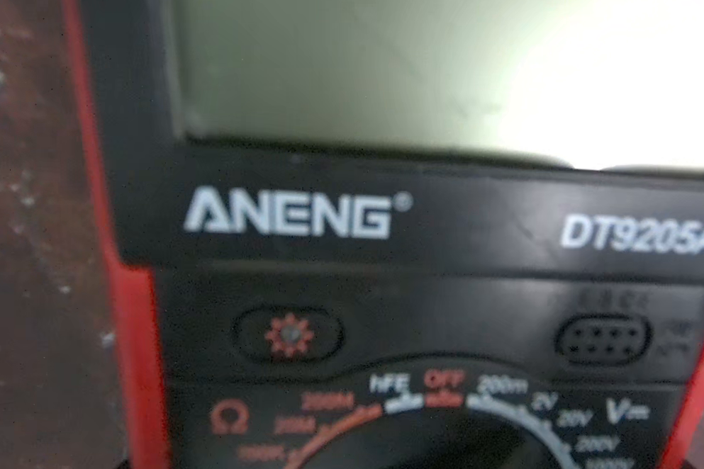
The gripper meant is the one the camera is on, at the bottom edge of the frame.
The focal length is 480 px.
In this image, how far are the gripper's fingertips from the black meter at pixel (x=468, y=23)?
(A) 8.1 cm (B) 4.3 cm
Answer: A
